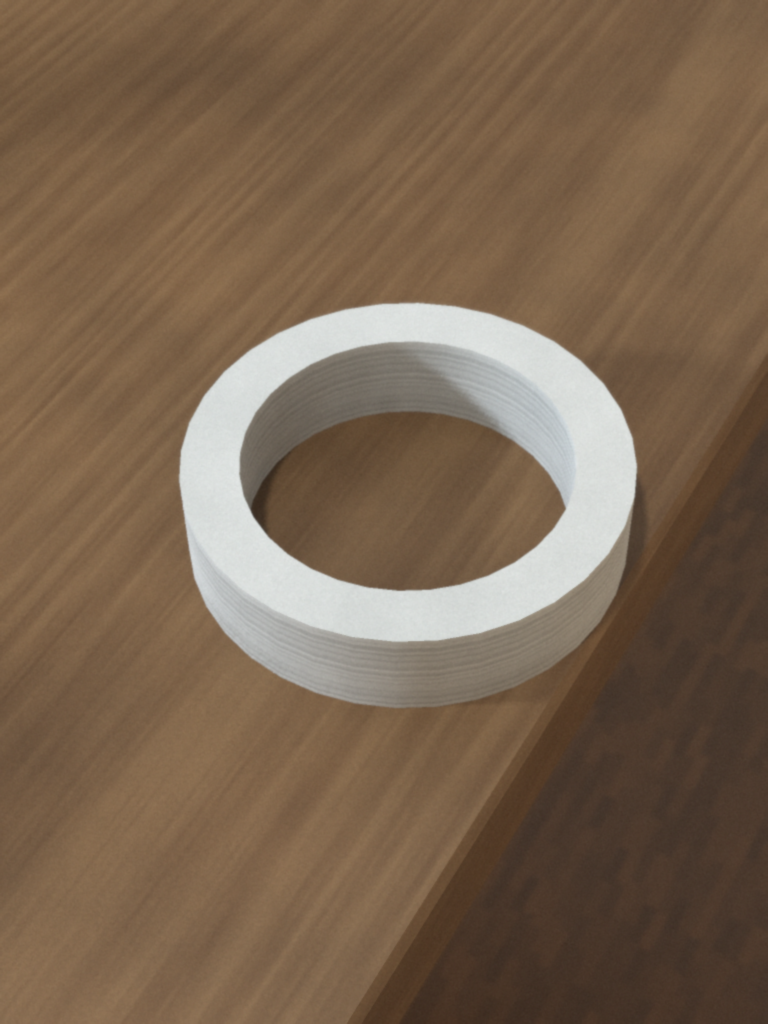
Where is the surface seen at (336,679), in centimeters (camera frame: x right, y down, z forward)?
(-1.0, 3.6, 39.5)

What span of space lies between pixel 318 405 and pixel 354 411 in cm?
1.2

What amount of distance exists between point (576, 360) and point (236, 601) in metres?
0.10

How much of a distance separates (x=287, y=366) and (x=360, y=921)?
13.6 centimetres

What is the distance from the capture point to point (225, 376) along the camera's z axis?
0.43 meters

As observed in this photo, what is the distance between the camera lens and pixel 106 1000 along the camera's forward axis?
355 mm

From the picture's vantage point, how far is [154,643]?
0.41 meters

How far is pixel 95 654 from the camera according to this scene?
40.9 centimetres

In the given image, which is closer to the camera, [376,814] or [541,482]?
[376,814]

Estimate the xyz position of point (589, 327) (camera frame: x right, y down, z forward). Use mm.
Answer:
(53, -48, 476)

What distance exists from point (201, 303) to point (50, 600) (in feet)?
0.34

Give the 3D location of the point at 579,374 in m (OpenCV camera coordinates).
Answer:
(0.046, -0.032, 0.431)

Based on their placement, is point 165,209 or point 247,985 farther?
point 165,209

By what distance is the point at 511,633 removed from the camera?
0.39 metres

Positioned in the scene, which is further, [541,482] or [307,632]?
[541,482]

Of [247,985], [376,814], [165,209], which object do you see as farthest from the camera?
[165,209]

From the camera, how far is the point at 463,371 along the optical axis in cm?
44.3

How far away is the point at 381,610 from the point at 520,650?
3.2cm

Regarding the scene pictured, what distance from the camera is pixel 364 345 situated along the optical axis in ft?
1.44

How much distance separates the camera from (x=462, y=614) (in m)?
0.39

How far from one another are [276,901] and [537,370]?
14.0cm

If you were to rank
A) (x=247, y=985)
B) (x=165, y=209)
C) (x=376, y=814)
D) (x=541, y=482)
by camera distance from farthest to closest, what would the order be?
(x=165, y=209), (x=541, y=482), (x=376, y=814), (x=247, y=985)

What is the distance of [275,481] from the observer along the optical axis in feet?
1.45
